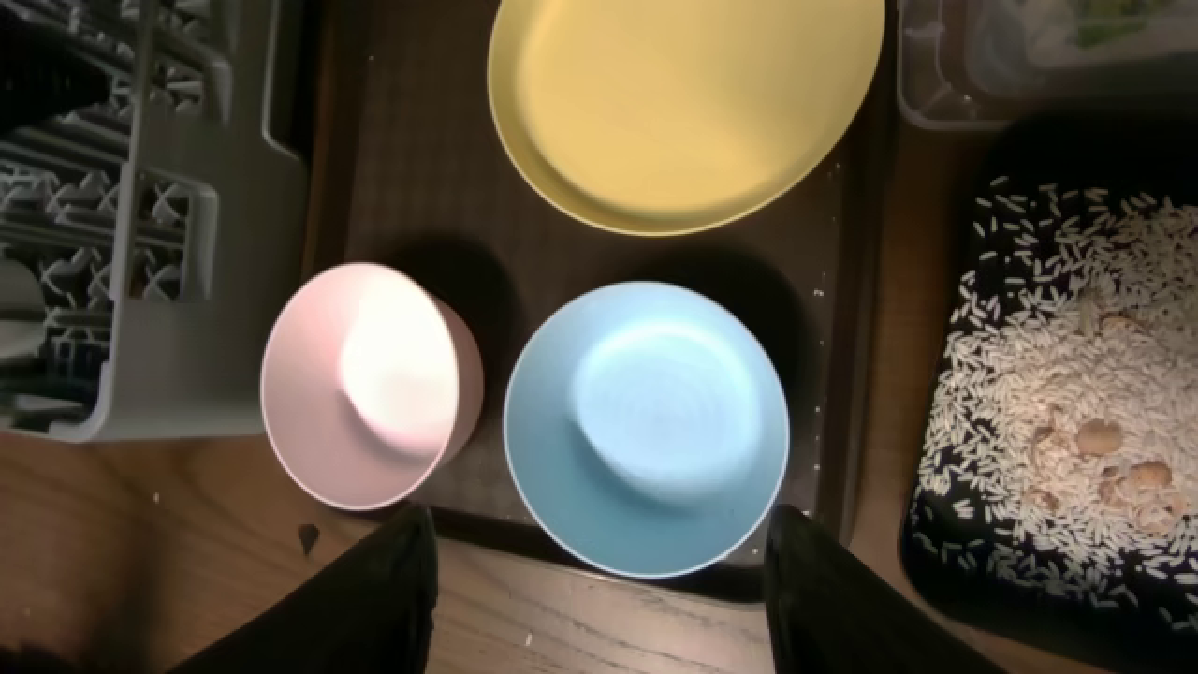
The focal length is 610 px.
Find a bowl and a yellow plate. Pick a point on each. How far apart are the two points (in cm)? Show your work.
Bowl: pixel (646, 427), depth ≈ 29.2 cm
Yellow plate: pixel (676, 103), depth ≈ 29.8 cm
Difference across the image ≈ 15.9 cm
Depth difference = 29.8 − 29.2 = 0.6 cm
Distance = √(difference across the image² + depth difference²) = √(15.9² + 0.6²) = 15.9 cm
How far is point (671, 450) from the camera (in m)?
0.287
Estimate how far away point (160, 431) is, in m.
0.309
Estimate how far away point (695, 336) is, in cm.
28.0
